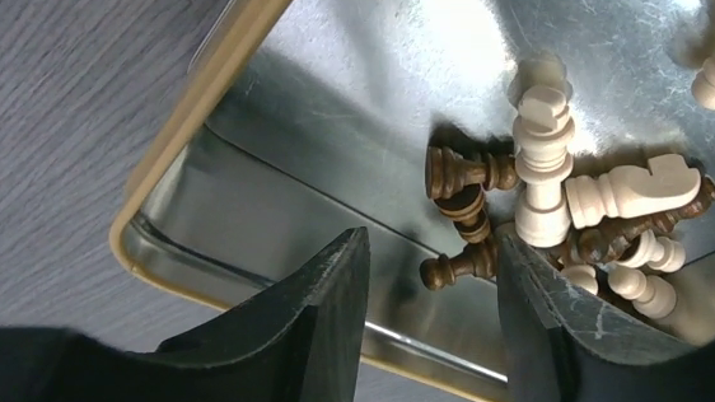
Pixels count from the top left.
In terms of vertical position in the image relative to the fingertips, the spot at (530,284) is further down.
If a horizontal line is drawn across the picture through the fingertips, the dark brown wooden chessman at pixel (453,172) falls above it.
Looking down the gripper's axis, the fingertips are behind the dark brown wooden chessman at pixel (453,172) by 0.8 in.
